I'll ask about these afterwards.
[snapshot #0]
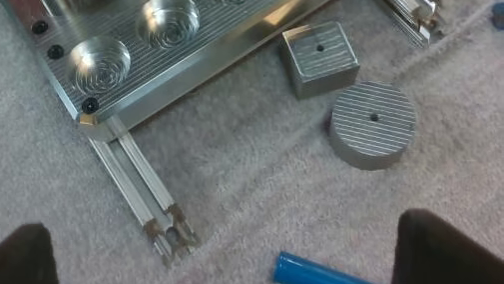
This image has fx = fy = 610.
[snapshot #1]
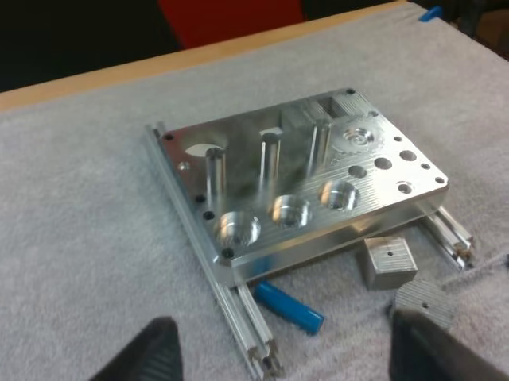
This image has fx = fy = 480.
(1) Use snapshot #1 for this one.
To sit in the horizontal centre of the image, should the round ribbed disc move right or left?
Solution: Left.
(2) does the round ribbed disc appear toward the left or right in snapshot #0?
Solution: Right.
